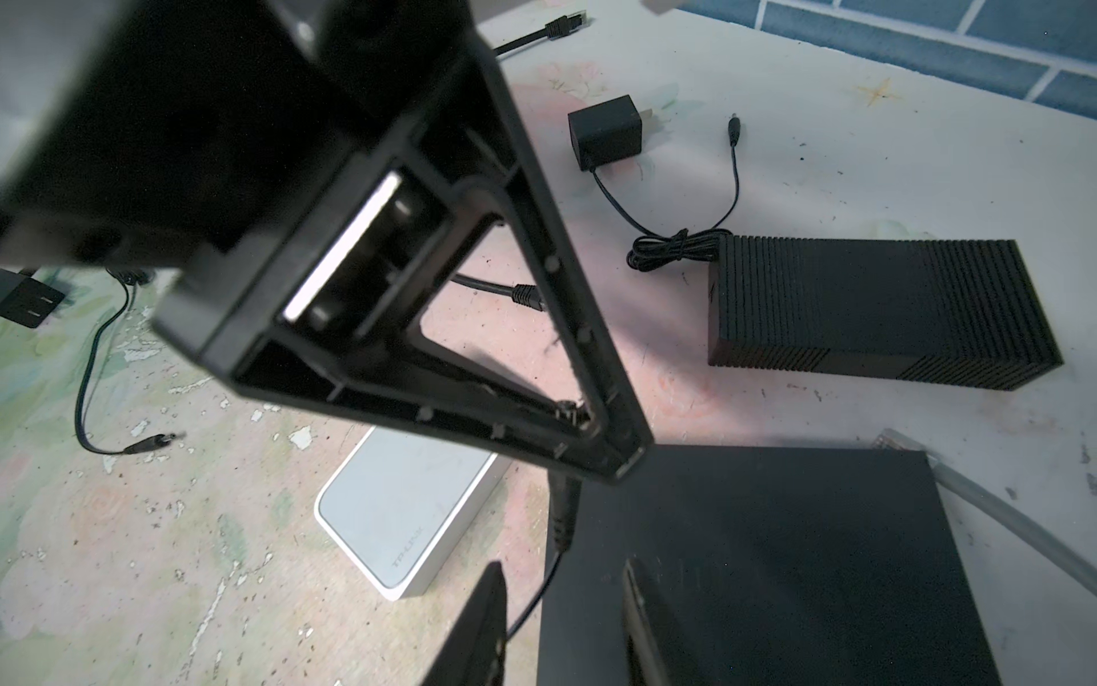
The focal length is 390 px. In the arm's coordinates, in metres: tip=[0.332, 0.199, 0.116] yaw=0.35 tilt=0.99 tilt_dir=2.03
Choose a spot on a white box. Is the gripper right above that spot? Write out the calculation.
White box: at (409, 522)
Spot straight below the gripper: (584, 583)
Gap right in the picture ≈ -0.085 m
Gap up in the picture ≈ 0.025 m
Picture right, in the arm's axes = (cos(yaw), sin(yaw)) = (cos(0.35), sin(0.35)) = (0.939, 0.343)
Picture up, in the arm's axes = (-sin(yaw), cos(yaw)) = (-0.343, 0.939)
Move = gap right × picture right + gap up × picture up = -0.085 × (0.939, 0.343) + 0.025 × (-0.343, 0.939) = (-0.088, -0.006) m
Target = tip + move = (0.332, 0.199) + (-0.088, -0.006) = (0.244, 0.193) m
Length of the move = √((-0.088)² + (-0.006)²) = 0.088 m
Lined up (within 0.02 m)? 0.088 ≥ 0.02, so no
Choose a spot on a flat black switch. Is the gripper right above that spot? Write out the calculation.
Flat black switch: at (772, 565)
Spot straight below the gripper: (584, 583)
Gap right in the picture ≈ 0.078 m
Gap up in the picture ≈ 0.006 m
Picture right, in the arm's axes = (cos(yaw), sin(yaw)) = (cos(0.35), sin(0.35)) = (0.939, 0.343)
Picture up, in the arm's axes = (-sin(yaw), cos(yaw)) = (-0.343, 0.939)
Move = gap right × picture right + gap up × picture up = 0.078 × (0.939, 0.343) + 0.006 × (-0.343, 0.939) = (0.071, 0.032) m
Target = tip + move = (0.332, 0.199) + (0.071, 0.032) = (0.403, 0.231) m
Length of the move = √(0.071² + 0.032²) = 0.078 m
Lined up (within 0.02 m)? 0.078 ≥ 0.02, so no
